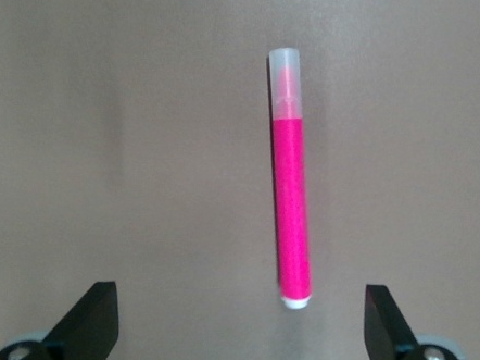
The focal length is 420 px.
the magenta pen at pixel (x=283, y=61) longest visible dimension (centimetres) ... 13
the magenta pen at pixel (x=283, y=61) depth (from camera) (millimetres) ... 213
